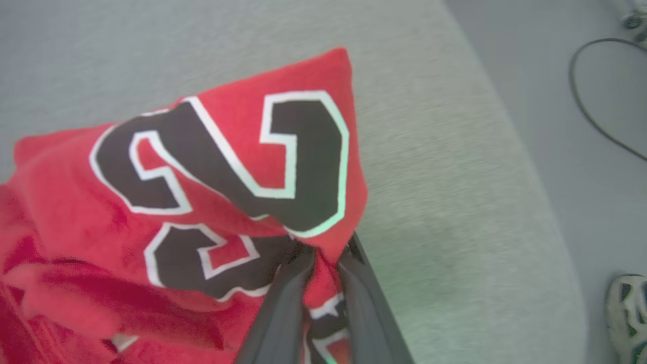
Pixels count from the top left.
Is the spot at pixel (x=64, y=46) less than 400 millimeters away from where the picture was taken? Yes.
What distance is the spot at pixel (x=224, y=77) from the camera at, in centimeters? Around 18.7 centimeters.
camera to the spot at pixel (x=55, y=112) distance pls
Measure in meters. Around 0.171 meters.
